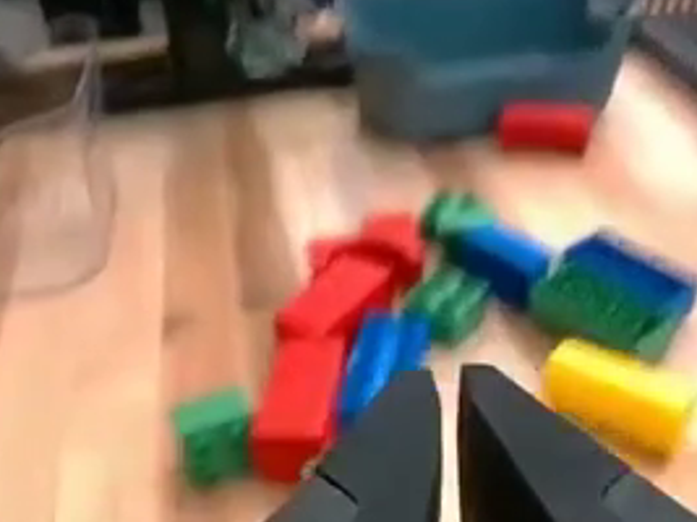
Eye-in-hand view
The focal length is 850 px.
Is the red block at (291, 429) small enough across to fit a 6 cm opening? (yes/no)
yes
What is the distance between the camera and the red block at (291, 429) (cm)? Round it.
It's about 35 cm away.
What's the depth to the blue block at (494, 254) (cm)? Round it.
I'd estimate 44 cm.
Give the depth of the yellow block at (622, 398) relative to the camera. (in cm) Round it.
The yellow block at (622, 398) sits about 36 cm away.
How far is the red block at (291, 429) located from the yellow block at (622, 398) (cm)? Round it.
14 cm or so.
